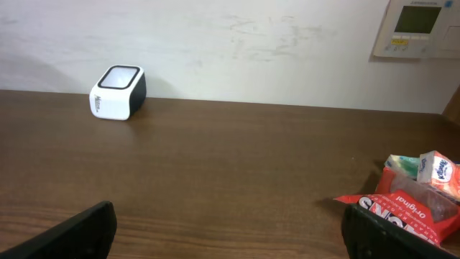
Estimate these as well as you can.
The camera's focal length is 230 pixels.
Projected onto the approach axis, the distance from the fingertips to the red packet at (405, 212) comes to 13cm.
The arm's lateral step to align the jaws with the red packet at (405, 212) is 20cm to the right.
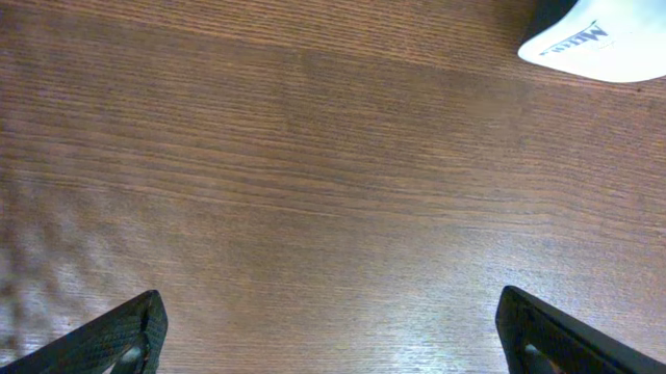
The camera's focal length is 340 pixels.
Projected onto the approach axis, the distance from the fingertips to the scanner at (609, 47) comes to 13cm.
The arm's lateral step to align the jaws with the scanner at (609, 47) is 15cm to the right.
